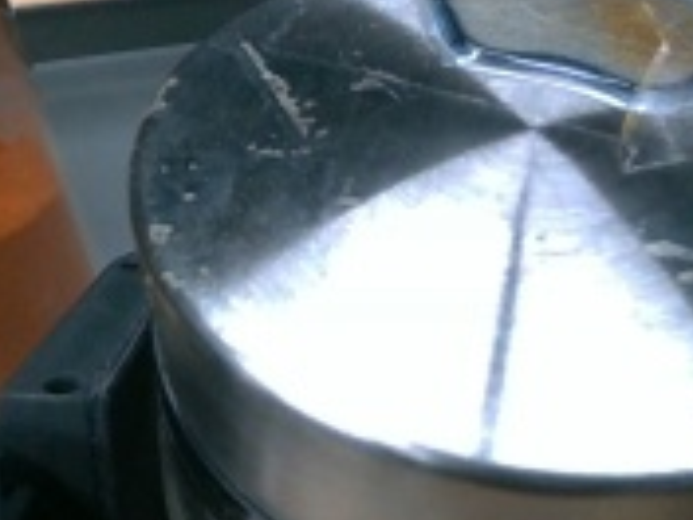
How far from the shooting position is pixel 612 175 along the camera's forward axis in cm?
6.4

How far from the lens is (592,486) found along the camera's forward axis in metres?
0.050

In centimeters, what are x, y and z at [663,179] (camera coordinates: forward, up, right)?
(6.4, 0.6, 2.4)

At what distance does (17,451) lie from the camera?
0.071 metres

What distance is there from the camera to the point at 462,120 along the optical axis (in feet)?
0.224

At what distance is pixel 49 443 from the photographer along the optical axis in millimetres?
71

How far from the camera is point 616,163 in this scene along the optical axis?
65 millimetres

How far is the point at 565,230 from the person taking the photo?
0.061m

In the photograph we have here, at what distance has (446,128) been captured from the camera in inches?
2.67

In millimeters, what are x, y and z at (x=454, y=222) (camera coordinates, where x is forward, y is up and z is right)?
(62, 3, 8)

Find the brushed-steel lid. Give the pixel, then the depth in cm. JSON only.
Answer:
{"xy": [537, 340], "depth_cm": 5.6}
